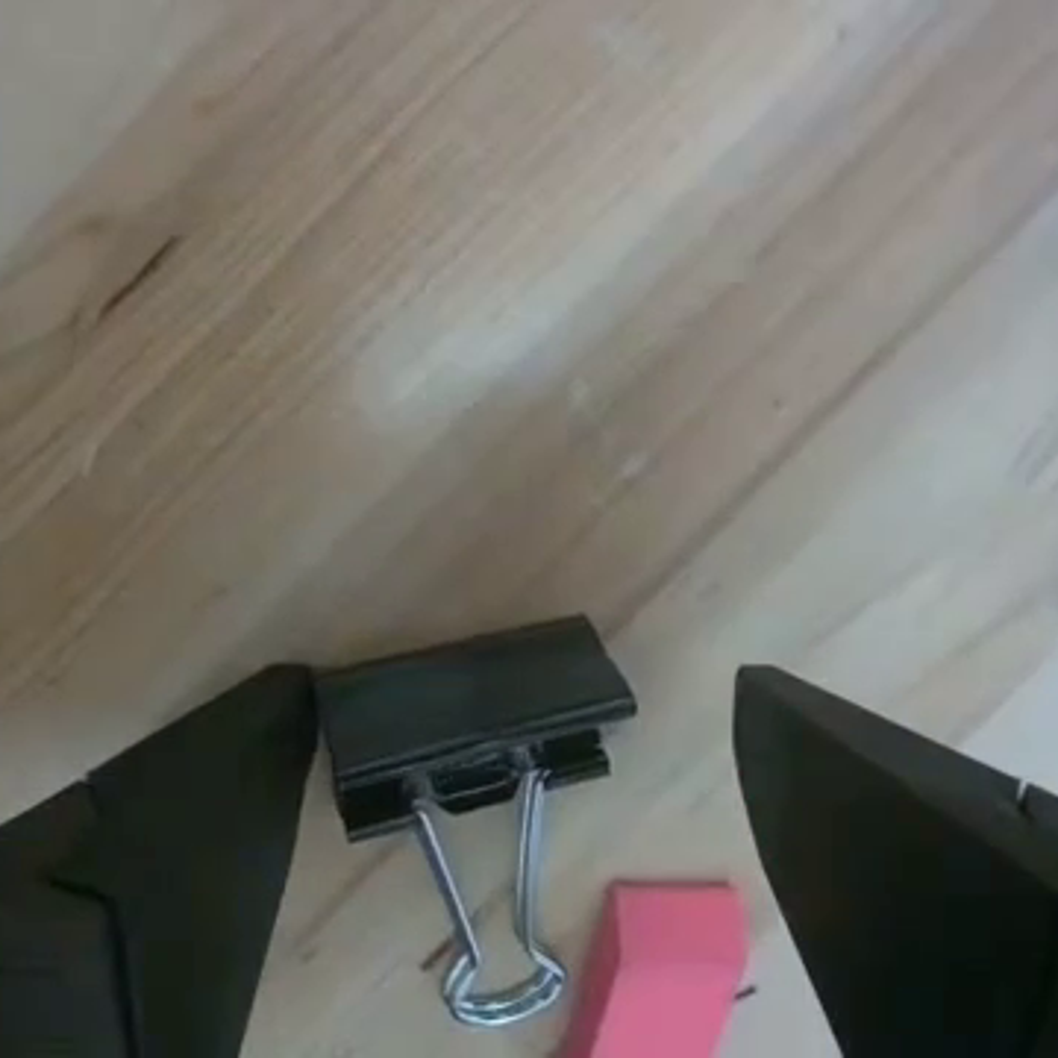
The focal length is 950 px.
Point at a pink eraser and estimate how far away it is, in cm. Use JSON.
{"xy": [665, 971], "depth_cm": 10.7}
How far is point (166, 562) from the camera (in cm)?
8.8
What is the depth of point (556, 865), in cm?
10.6
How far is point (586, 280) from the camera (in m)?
0.087
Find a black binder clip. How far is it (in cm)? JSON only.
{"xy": [462, 721], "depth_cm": 9.0}
